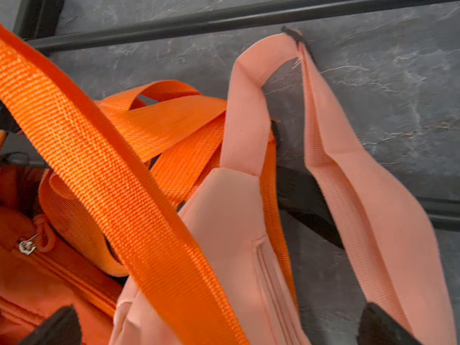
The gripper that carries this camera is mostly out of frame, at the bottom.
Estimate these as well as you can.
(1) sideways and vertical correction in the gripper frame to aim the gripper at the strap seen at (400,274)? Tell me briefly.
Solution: Go 10.4 centimeters right and 3.5 centimeters down.
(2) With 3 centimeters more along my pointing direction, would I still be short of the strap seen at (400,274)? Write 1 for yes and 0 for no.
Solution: 1
